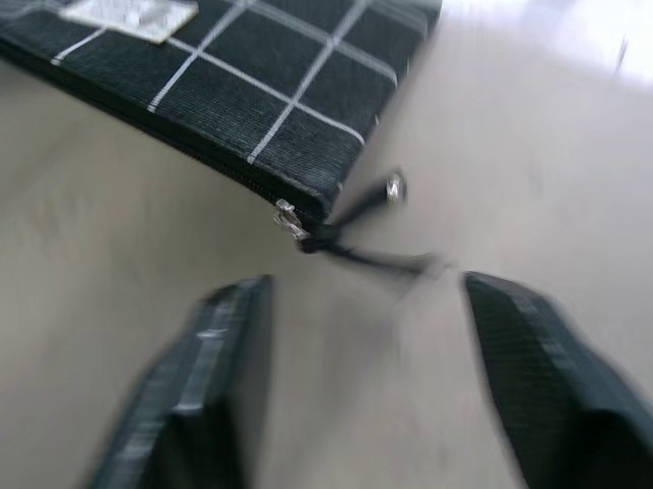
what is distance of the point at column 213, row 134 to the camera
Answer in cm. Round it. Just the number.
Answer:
13
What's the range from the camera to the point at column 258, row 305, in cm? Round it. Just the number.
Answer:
8
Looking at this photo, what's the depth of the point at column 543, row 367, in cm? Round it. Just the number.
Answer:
6
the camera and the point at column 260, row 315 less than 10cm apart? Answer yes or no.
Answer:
Yes
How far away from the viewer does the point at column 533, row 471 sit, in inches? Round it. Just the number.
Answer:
3
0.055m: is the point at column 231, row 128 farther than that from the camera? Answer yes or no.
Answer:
Yes
